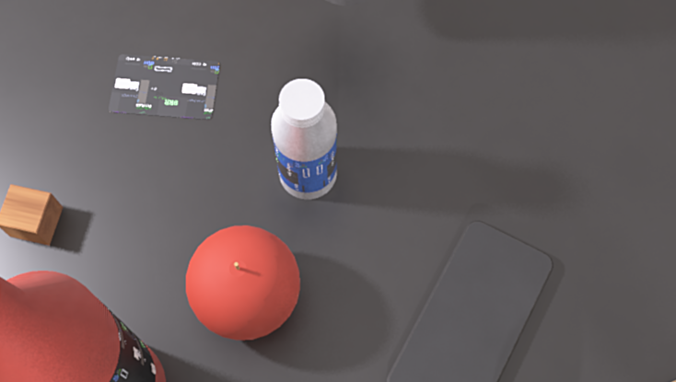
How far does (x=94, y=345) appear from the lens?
47.8 centimetres

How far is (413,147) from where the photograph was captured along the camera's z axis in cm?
72.8

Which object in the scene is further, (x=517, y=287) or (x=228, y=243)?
(x=517, y=287)

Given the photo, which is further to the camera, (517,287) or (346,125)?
(346,125)

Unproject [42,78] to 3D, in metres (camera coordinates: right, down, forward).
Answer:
(-0.247, -0.094, 0.750)

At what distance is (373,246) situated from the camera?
699mm

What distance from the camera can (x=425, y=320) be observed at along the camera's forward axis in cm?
67.0

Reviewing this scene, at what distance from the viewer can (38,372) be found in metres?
0.453

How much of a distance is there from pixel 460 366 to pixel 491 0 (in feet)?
1.039

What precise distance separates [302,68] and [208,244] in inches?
7.66

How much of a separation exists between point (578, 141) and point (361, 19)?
0.680 feet

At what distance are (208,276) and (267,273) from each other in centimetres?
4.0

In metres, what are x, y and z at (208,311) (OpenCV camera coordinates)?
(-0.089, 0.083, 0.619)

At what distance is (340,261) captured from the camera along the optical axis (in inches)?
27.35

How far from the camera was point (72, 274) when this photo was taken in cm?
69.1

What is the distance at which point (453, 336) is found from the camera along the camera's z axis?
0.666 metres

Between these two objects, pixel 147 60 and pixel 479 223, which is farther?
pixel 147 60
